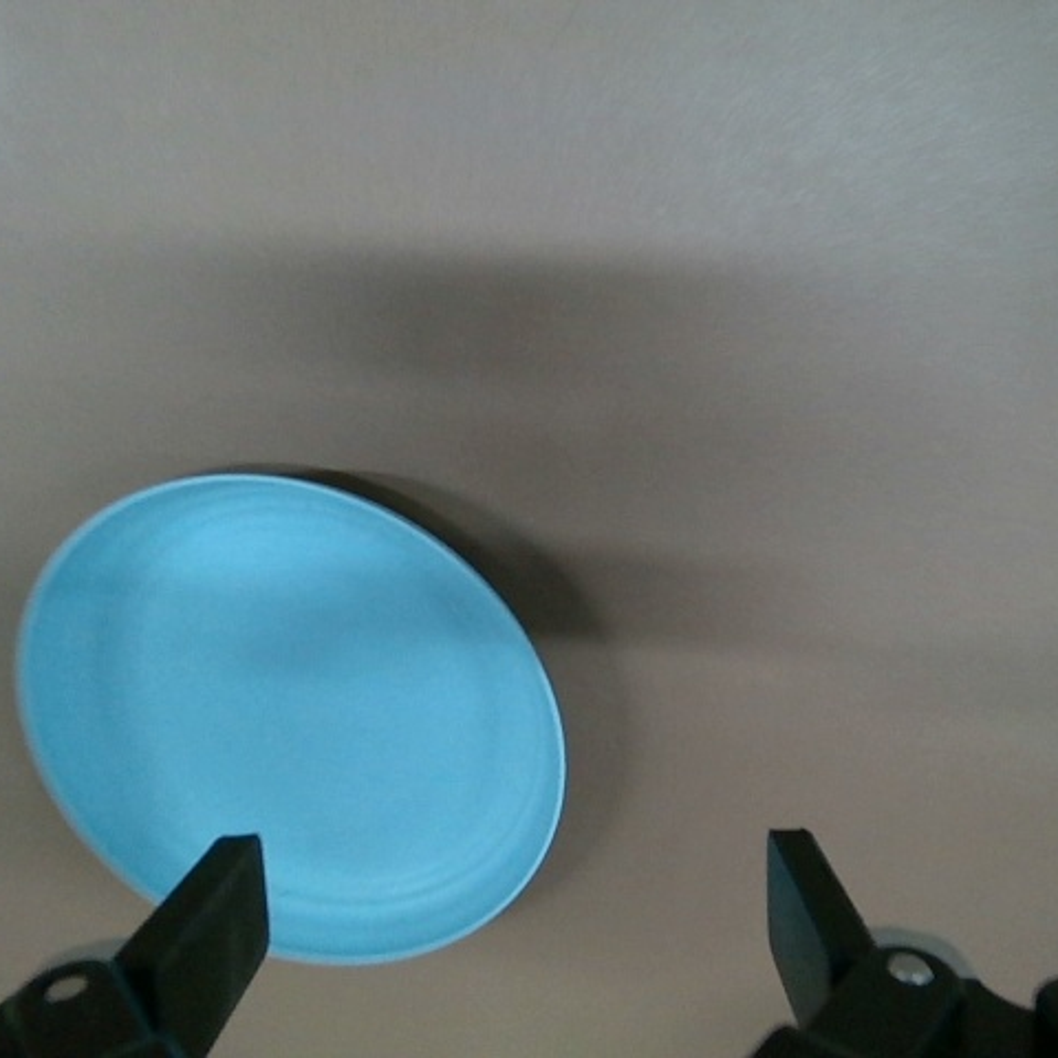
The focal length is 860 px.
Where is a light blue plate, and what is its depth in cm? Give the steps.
Location: (254, 655)
Endpoints: (32, 598), (554, 830)
Apparent size = √((554 − 32)² + (830 − 598)²) = 571 px
Real size ≈ 20.6 cm
Depth = focal length × real size ÷ apparent size = 860 × 20.6 ÷ 571 = 31.0 cm
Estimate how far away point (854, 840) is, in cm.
31.5
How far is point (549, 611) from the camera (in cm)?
29.9
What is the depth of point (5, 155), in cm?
26.8
